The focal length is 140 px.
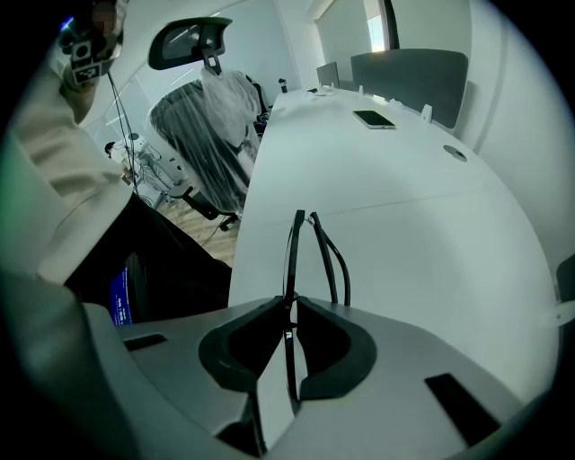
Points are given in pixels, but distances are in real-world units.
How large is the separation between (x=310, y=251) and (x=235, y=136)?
589mm

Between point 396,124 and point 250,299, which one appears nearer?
point 250,299

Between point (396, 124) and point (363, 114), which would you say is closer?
point (396, 124)

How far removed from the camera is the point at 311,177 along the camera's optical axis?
0.213 m

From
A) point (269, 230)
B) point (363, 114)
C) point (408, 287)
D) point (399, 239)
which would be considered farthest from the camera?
point (363, 114)

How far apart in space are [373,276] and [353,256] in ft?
0.092

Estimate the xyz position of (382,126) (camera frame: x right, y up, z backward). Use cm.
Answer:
(23.9, 26.9, -25.5)

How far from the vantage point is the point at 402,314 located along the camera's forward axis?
0.294ft

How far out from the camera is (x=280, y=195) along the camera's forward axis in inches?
8.16

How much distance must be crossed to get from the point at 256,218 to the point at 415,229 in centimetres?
20.9

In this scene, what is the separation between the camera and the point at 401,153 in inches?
7.76

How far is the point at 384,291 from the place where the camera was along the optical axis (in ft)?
0.347

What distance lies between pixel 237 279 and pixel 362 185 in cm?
21.1

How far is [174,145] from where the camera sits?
0.353 metres

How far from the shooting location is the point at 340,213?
163 millimetres

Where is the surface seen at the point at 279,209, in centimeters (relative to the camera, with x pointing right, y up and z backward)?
(-1.4, 3.0, -19.1)

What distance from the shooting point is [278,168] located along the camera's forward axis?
252 millimetres

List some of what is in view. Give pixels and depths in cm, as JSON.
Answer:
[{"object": "plastic-draped chair", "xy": [209, 126], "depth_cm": 39.3}, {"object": "dark phone", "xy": [375, 119], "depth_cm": 28.5}]
